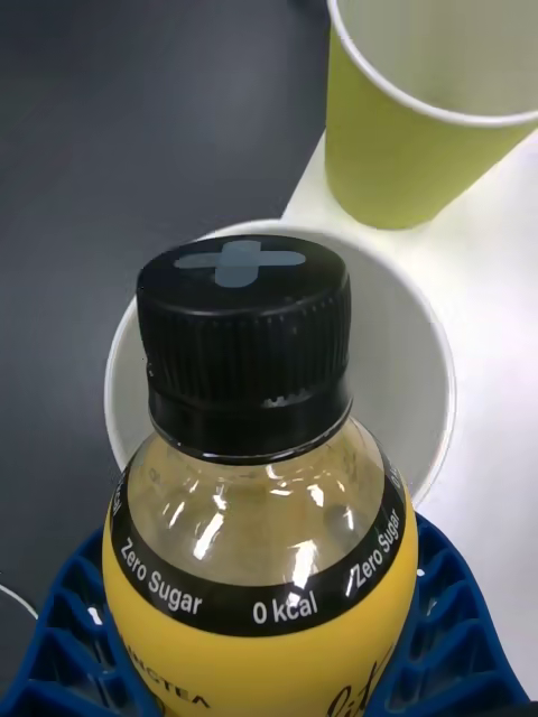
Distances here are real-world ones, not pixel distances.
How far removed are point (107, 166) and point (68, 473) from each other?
0.37 m

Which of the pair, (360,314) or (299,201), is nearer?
(360,314)

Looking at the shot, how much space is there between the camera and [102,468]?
19.12 inches

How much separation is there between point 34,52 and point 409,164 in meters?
0.53

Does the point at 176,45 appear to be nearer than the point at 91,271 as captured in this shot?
No

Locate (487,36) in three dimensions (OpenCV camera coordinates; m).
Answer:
(0.197, -0.292, 0.392)

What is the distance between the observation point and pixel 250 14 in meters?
0.57

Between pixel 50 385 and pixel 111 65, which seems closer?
pixel 50 385

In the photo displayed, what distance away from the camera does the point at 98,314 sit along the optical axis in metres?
0.51

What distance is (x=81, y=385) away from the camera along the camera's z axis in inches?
19.74

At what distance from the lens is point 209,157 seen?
538 mm

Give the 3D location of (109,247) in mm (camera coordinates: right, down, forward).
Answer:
(-189, -137, 526)

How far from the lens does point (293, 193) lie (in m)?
0.52

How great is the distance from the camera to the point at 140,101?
0.55m

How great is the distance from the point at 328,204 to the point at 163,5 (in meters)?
0.36

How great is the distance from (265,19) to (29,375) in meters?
0.54

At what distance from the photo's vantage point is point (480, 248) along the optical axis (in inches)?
19.98

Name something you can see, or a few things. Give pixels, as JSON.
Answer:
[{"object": "plastic bottle", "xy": [252, 471]}]
